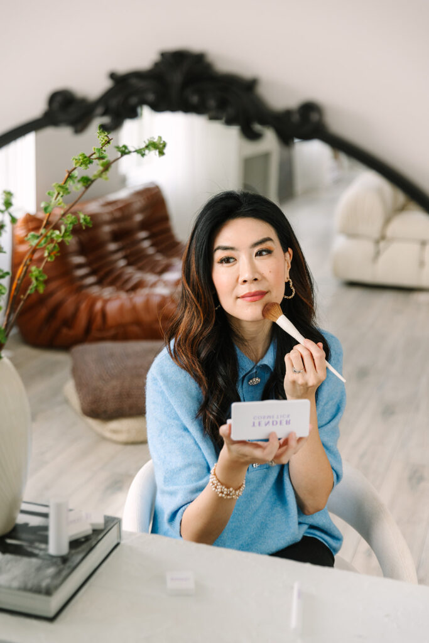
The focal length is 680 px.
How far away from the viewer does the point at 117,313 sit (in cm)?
338

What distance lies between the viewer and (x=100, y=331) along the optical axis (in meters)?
3.43

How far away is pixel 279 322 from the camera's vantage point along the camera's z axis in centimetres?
105

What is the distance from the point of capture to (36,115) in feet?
6.56

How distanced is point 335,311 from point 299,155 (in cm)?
443

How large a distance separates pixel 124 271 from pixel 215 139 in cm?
219

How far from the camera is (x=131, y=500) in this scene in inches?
47.8

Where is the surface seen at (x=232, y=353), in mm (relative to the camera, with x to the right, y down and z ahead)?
(34, 60, 1244)

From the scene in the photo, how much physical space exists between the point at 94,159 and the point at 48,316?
2.63 m

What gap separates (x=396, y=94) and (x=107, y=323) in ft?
6.93

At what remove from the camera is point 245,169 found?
22.0 ft

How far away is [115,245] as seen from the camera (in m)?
3.99

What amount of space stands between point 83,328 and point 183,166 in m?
2.23

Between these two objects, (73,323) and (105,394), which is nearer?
(105,394)

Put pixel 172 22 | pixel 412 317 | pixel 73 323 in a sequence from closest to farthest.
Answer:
1. pixel 172 22
2. pixel 73 323
3. pixel 412 317

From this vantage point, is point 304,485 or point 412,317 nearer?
point 304,485

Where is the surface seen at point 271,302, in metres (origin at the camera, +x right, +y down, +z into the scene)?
(0.10, -0.03, 1.15)

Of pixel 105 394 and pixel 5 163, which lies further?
pixel 5 163

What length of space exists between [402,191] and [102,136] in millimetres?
1056

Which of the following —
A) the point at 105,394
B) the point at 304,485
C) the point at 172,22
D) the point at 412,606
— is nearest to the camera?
the point at 412,606

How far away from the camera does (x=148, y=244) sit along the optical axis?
430cm

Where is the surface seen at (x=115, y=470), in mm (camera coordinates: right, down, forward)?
(-352, 529, 2396)

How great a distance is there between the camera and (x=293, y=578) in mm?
858
